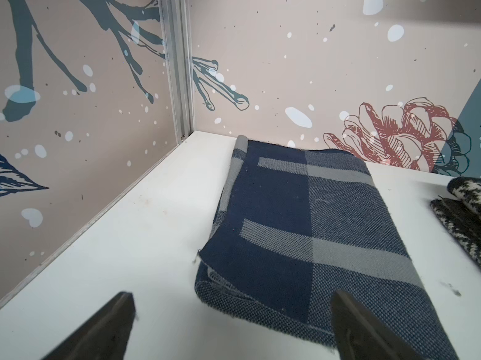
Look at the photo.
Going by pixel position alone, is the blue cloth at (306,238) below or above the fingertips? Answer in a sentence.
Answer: In the camera image, the blue cloth at (306,238) is above the fingertips.
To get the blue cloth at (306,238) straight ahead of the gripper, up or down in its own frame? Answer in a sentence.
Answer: It's down.
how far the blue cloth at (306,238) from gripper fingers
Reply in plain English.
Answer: Distance from the fingertips to the blue cloth at (306,238): 6.3 inches.
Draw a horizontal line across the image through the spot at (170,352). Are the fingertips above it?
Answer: Yes.
